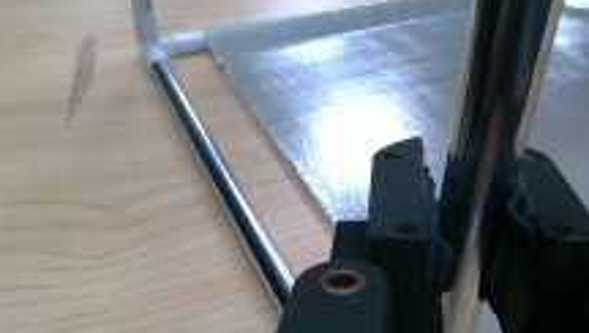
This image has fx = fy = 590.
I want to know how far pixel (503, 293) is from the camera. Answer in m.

Close to 0.087 m.

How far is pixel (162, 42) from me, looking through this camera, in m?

It's roughly 0.343 m from the lens.

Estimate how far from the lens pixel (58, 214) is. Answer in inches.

Depth: 9.4 in.

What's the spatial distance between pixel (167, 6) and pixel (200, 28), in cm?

I'd say 4.1 cm.

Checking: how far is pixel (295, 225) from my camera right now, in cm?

It's about 22.6 cm away.

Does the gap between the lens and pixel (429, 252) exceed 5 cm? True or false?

true

